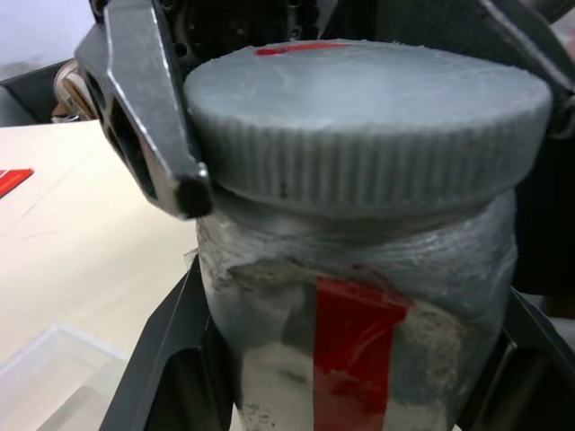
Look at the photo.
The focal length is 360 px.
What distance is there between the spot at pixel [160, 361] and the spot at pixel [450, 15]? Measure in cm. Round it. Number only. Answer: 8
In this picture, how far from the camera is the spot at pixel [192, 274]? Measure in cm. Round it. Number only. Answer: 7
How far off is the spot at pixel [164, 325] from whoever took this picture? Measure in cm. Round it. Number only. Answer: 6
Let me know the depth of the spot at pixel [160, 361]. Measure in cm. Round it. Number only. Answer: 6
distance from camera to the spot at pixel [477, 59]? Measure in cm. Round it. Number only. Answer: 6
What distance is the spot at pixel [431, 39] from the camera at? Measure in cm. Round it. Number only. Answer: 7
